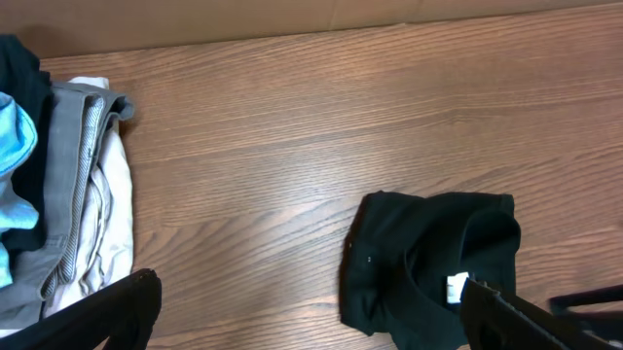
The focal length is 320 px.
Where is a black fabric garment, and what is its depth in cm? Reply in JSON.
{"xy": [421, 239], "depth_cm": 38.3}
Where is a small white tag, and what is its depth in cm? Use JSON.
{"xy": [455, 283], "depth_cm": 34.7}
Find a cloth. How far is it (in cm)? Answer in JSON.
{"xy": [18, 131], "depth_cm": 26.9}
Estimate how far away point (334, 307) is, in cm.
40.1
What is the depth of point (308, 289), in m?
0.40
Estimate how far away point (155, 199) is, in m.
0.40
